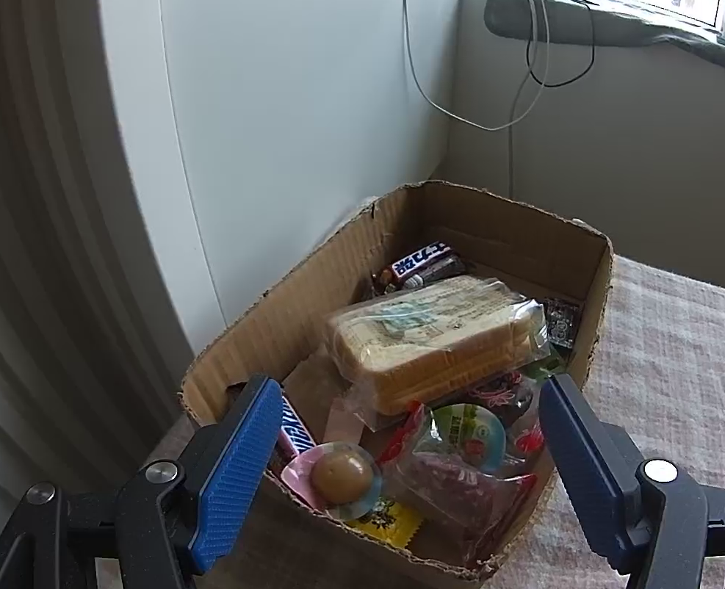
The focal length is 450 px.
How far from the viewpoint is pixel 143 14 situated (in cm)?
15.3

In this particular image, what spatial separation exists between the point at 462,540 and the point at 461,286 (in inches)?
6.14

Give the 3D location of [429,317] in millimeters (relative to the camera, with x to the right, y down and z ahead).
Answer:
(38, 13, 254)

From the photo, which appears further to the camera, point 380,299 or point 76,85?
point 380,299

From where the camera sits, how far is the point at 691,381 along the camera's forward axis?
26.4 centimetres

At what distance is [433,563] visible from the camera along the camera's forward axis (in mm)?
142

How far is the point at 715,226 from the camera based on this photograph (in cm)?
62.8

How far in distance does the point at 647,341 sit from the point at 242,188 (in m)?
0.315

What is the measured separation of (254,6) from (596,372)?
329 millimetres

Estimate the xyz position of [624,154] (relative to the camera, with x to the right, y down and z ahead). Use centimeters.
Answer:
(44.0, -23.3, 64.4)

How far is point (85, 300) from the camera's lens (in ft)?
1.008

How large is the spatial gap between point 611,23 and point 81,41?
0.710m

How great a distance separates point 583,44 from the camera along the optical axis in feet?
1.875

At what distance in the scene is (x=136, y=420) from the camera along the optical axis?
39.1 cm

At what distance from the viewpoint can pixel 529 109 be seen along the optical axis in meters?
0.631

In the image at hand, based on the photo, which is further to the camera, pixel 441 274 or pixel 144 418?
pixel 144 418

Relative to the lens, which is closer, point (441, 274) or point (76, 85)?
point (76, 85)
